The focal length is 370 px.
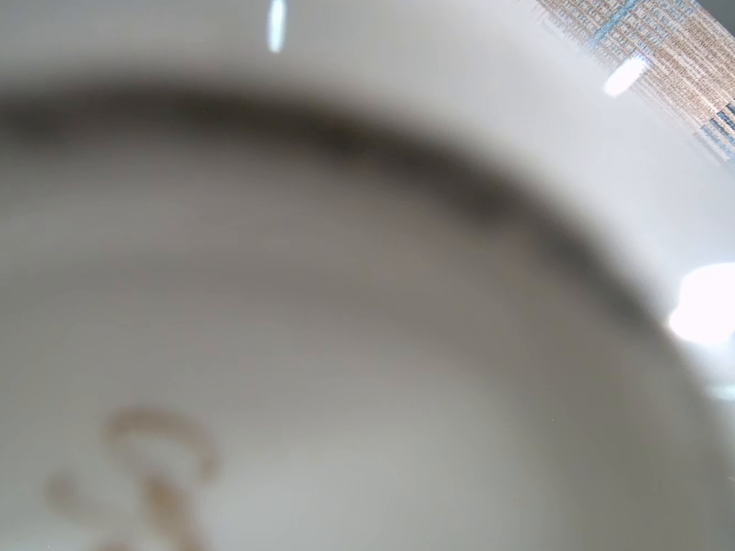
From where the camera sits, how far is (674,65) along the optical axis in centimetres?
67.8

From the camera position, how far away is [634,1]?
2.161 feet

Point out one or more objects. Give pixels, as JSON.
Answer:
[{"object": "mug", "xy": [255, 333]}]

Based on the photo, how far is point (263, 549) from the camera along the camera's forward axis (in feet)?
0.206

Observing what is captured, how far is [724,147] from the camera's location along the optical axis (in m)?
0.701

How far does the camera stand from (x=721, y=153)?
2.312 ft

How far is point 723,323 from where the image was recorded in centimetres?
11.4

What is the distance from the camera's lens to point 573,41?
0.678 meters

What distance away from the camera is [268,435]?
0.067m
